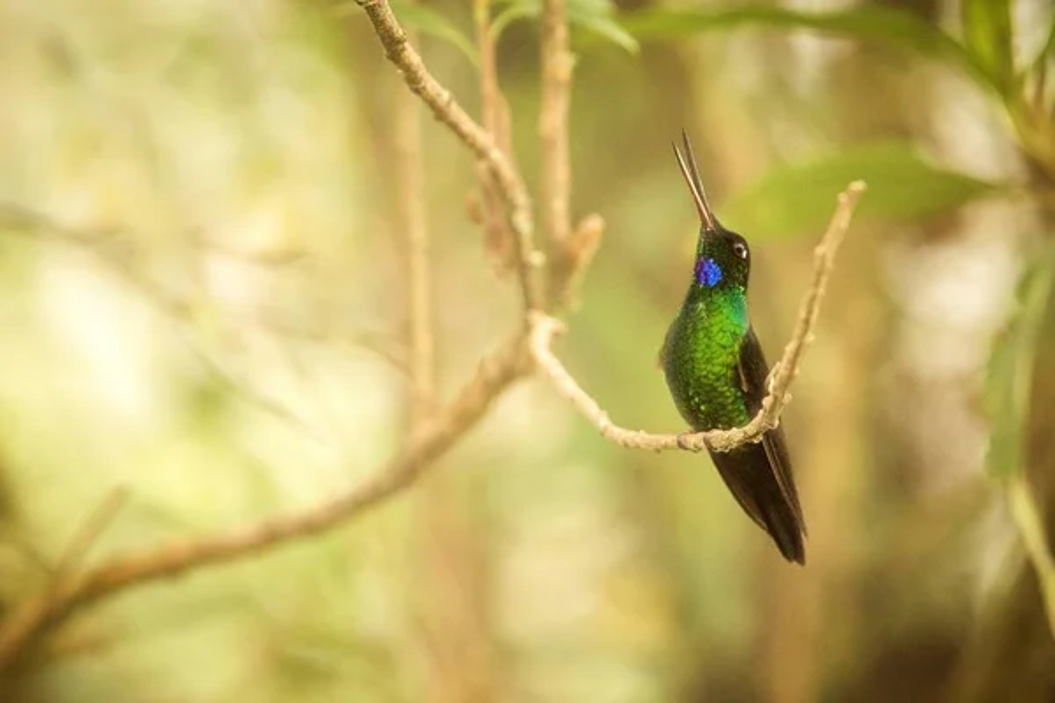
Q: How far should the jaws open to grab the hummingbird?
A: 3.0 centimeters
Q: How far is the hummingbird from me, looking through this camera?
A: 44.4 centimeters
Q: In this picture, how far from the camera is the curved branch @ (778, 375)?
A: 37.5 centimeters
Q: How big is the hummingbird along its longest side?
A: 12.6 centimeters
